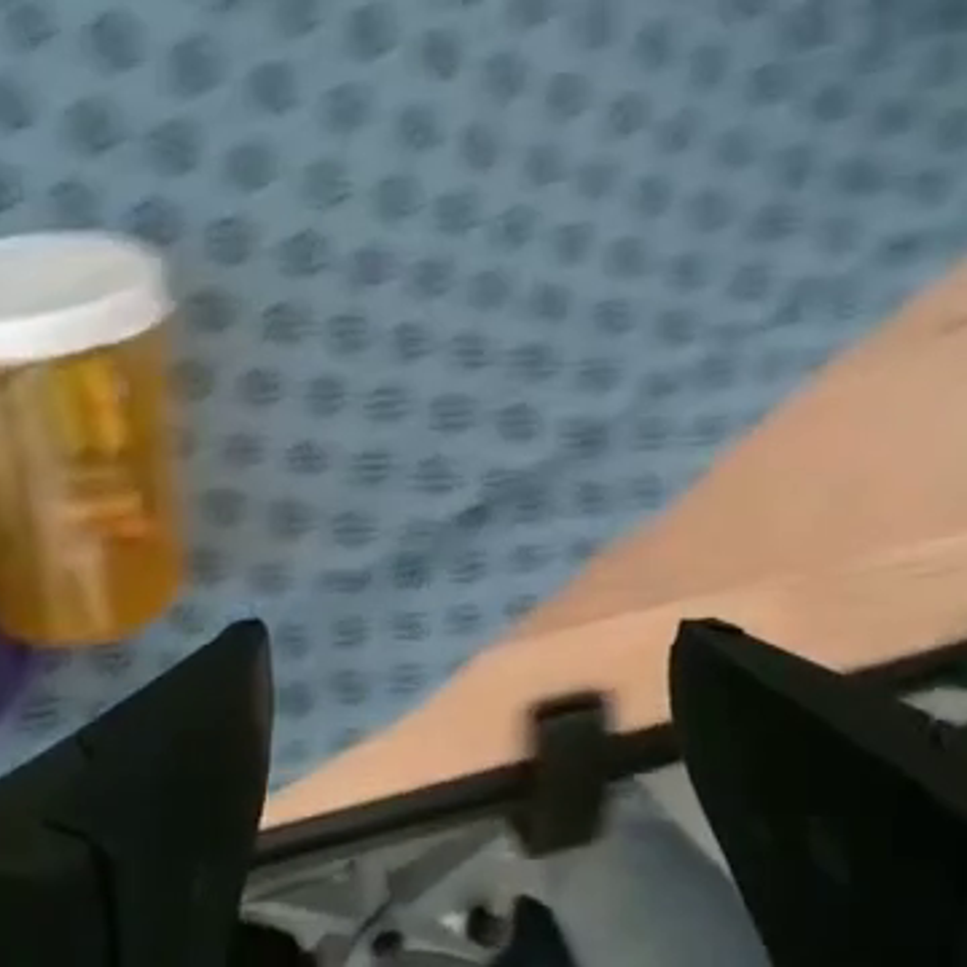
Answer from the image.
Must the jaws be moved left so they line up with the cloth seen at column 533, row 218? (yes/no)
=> no
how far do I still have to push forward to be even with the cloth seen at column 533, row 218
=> about 3.9 in
